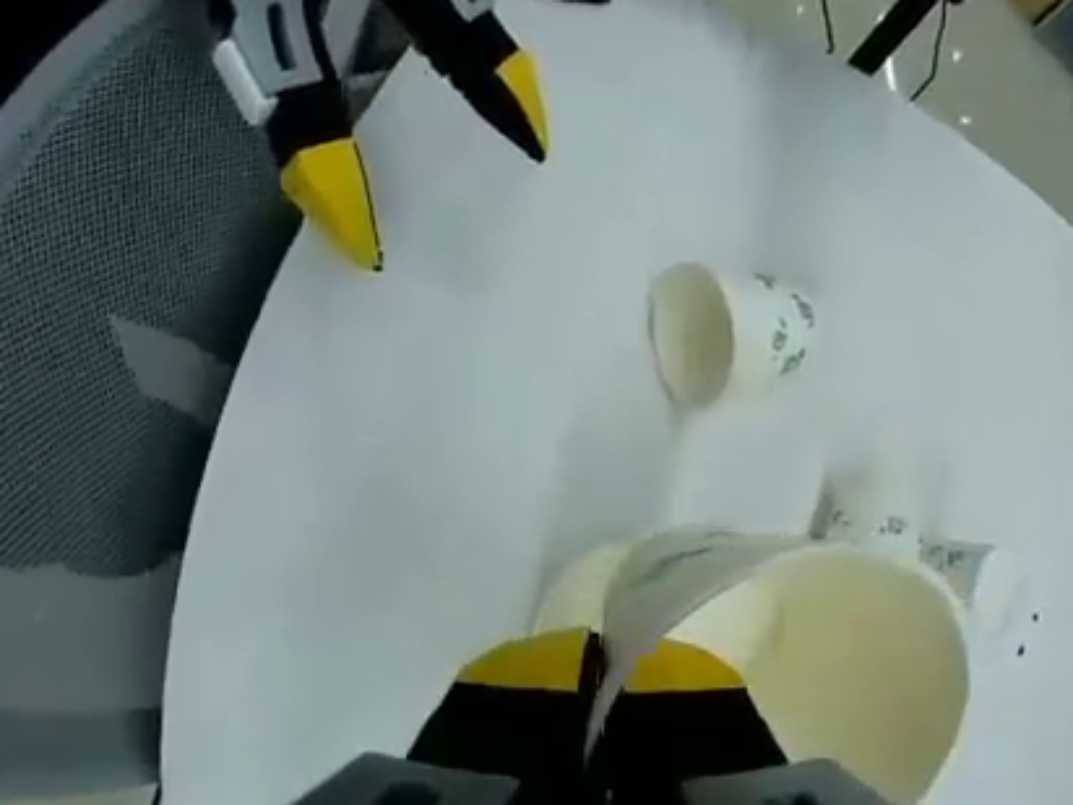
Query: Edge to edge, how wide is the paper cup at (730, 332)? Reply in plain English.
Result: The paper cup at (730, 332) has a width of 5.6 centimetres.
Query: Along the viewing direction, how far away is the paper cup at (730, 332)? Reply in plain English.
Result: The paper cup at (730, 332) appears at a camera distance of 25.2 centimetres.
